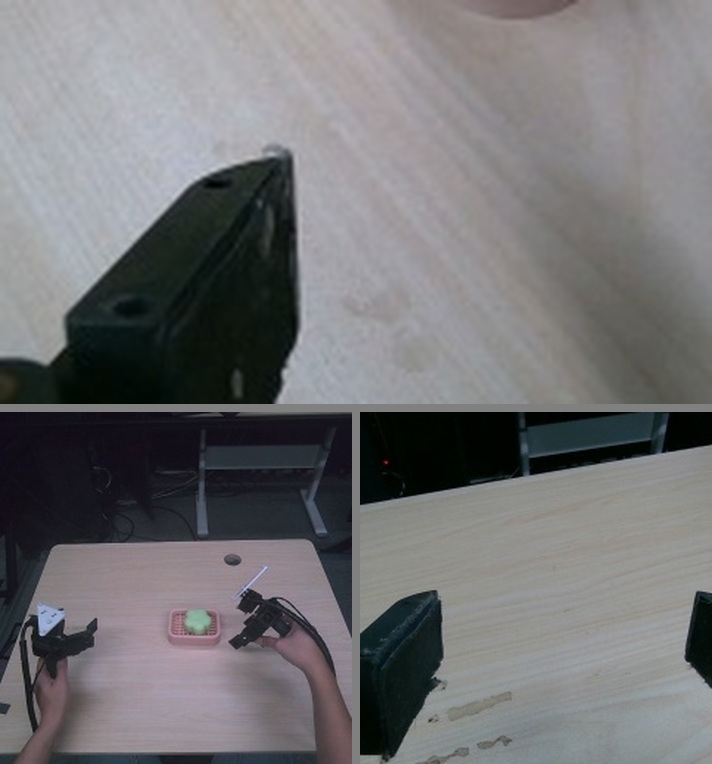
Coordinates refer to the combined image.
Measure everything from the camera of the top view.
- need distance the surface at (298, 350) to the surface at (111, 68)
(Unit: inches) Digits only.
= 2.7
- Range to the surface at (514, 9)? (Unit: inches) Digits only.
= 5.9
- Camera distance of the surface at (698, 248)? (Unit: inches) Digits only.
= 5.8
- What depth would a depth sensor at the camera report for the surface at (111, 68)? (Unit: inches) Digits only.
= 7.0
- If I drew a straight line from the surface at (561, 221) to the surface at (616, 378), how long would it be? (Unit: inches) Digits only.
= 1.2
